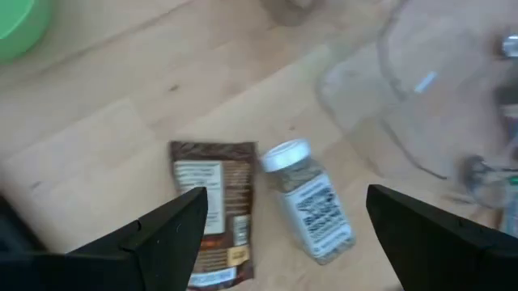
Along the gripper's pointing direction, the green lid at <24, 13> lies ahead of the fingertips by 0.092 m.
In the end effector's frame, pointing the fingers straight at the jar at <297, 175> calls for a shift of 0.019 m right and 0.039 m down.
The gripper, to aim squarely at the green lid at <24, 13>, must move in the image up.
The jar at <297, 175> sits 0.107 m from the gripper's fingertips.
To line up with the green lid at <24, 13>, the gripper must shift left.
